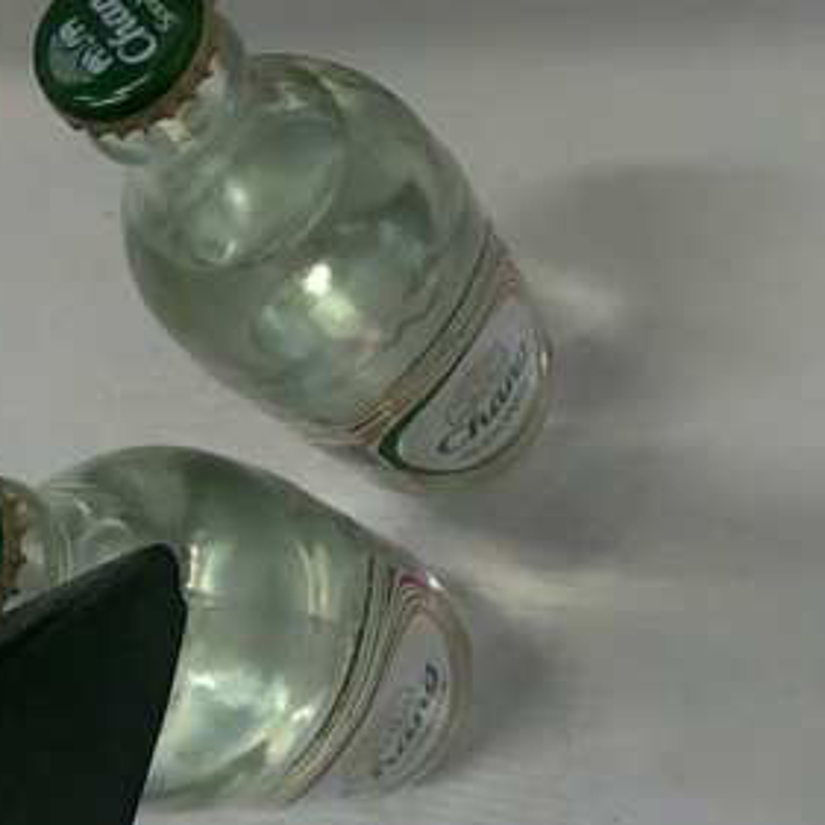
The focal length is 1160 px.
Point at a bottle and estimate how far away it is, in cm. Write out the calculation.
Location: (315, 248)
Opposite edges: (174, 339), (407, 106)
Size in pixels = √((407 − 174)² + (339 − 106)²) = 330 px
Real size ≈ 5.9 cm
Depth = focal length × real size / size in pixels = 1160 × 5.9 / 330 = 20.7 cm
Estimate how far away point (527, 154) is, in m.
0.336
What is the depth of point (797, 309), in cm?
30.5
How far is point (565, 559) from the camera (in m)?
0.300
